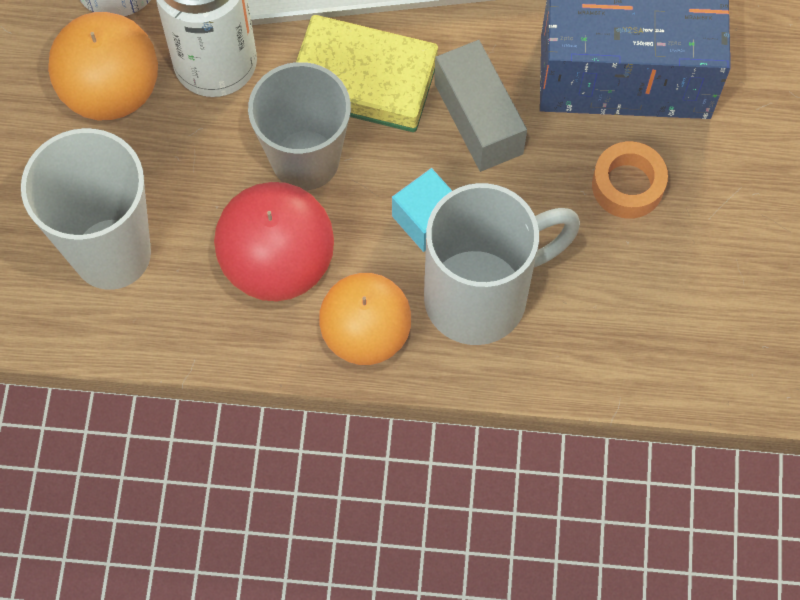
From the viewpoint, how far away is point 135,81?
1.109m

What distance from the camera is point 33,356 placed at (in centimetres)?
109.2

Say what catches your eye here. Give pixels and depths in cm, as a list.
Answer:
- block [418, 205]: 109.4 cm
- box [634, 57]: 108.9 cm

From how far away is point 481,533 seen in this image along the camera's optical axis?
1.898 meters

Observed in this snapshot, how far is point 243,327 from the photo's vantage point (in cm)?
109.9

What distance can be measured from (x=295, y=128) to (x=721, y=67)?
296mm

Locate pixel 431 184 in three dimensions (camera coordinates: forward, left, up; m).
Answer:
(1.100, -0.021, 0.078)

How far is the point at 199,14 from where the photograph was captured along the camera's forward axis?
3.475 feet

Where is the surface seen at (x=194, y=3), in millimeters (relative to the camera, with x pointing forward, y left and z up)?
(1045, 132, 191)

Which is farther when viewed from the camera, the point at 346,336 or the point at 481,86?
the point at 481,86

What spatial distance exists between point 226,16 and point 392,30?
0.521ft

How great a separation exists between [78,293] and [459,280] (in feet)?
0.915

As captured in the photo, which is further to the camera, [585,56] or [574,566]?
[574,566]

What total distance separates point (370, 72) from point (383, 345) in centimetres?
21.0

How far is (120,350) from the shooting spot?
1093 millimetres

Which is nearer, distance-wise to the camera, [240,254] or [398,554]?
[240,254]

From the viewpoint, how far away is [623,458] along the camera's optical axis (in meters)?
1.931

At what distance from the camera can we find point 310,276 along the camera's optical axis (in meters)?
1.063
